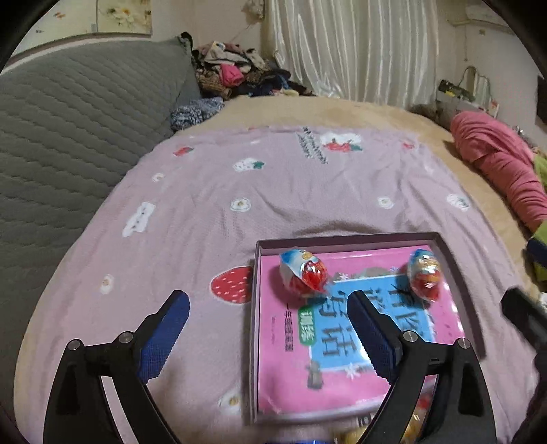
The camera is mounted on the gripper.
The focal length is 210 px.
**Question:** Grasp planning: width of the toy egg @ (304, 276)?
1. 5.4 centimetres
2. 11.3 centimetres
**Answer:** 1

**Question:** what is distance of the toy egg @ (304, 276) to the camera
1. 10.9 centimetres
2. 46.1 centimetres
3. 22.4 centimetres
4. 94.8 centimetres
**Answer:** 3

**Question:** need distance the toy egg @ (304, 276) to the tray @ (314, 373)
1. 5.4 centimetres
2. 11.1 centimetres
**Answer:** 2

